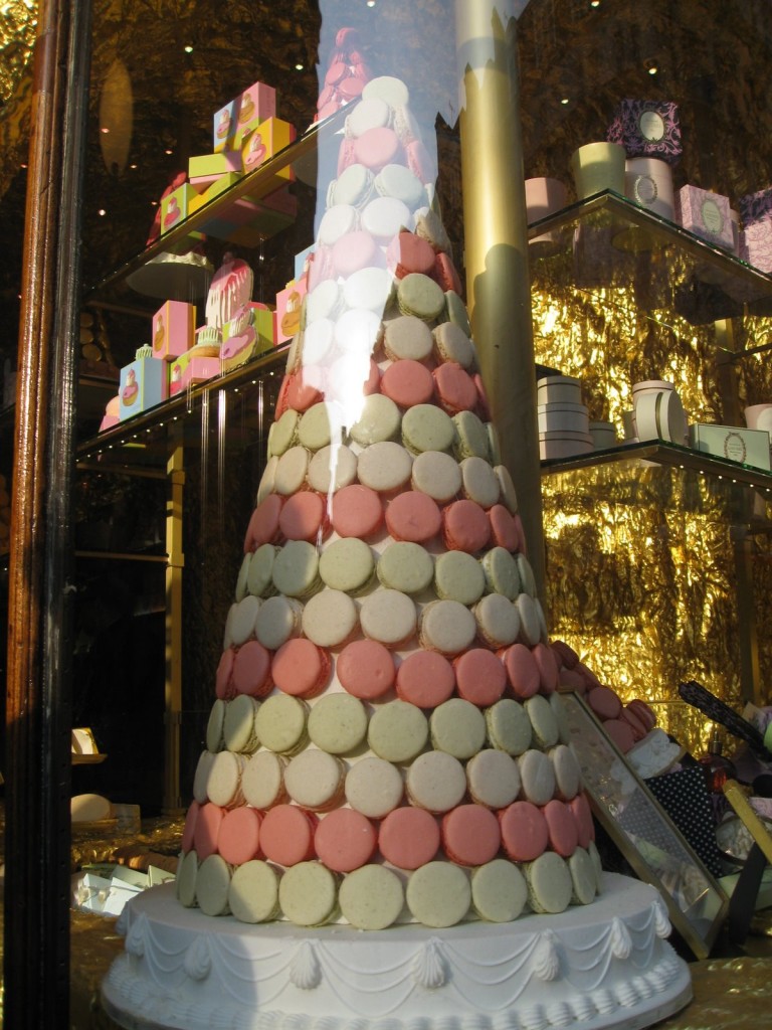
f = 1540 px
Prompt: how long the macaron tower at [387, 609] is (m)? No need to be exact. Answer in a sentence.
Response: My estimate is 0.7 meters.

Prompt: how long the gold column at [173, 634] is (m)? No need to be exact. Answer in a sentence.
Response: My estimate is 0.3 meters.

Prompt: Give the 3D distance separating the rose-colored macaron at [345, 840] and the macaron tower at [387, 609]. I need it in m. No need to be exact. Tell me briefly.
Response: Approximately 0.2 meters.

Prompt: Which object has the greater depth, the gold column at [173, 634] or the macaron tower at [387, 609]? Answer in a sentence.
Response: The gold column is the farther one.

